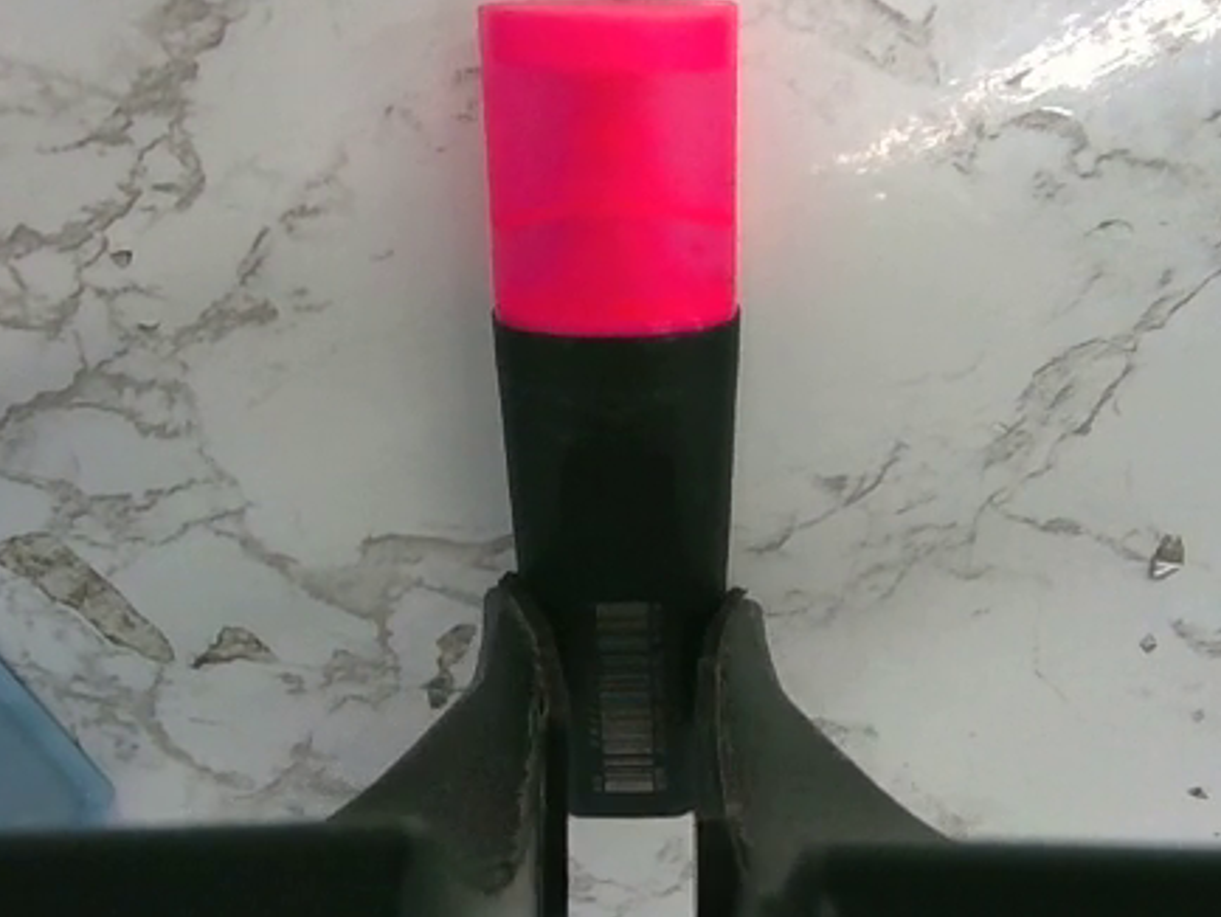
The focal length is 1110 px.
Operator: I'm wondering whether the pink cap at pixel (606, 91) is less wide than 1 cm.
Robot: Nope
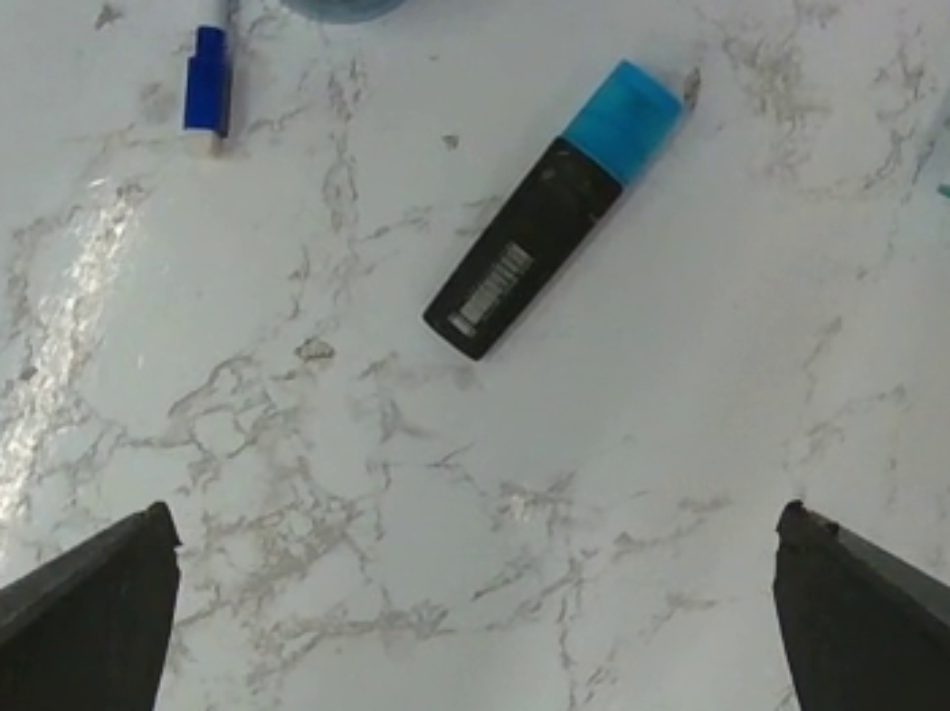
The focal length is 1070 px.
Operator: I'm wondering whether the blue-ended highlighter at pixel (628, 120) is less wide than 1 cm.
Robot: Nope
